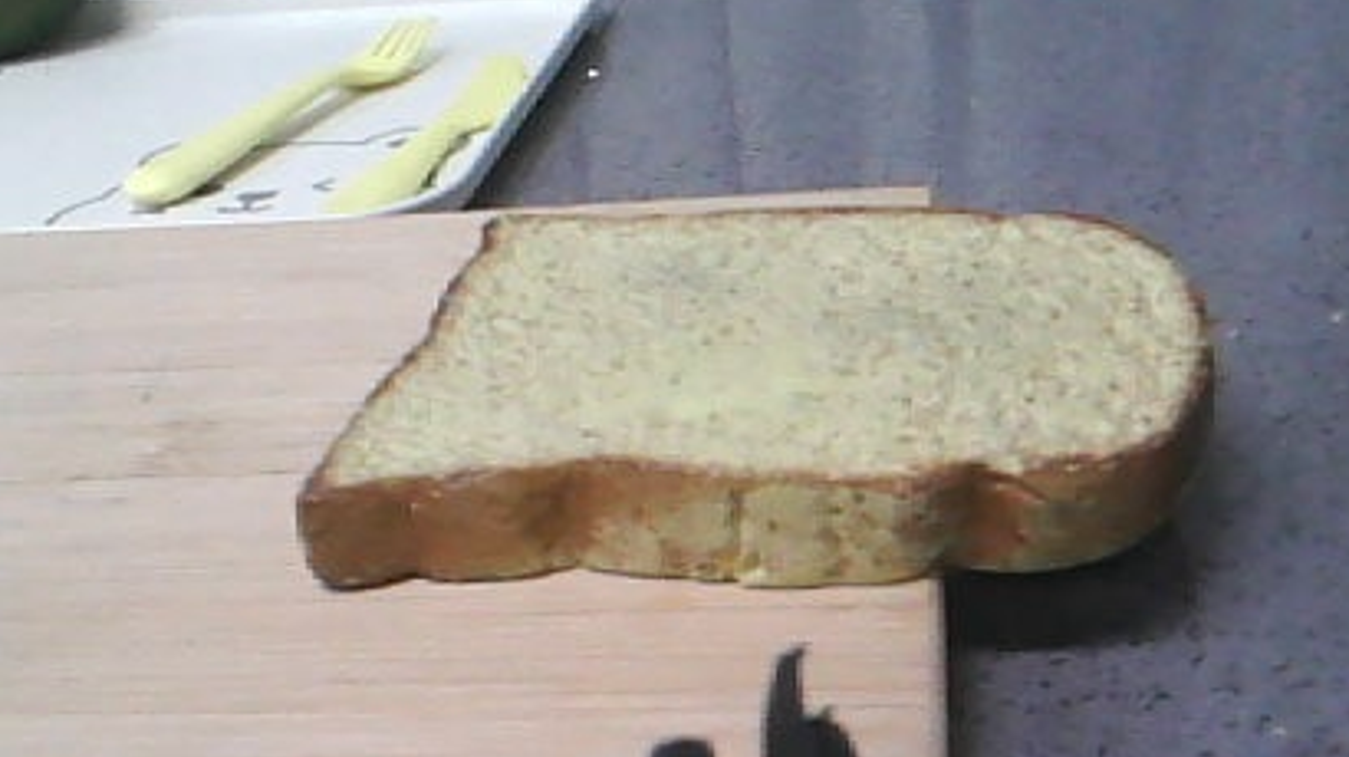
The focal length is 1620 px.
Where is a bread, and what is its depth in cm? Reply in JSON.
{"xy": [784, 390], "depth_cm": 26.8}
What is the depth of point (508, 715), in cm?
22.4
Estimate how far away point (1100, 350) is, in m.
0.270
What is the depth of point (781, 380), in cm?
27.1
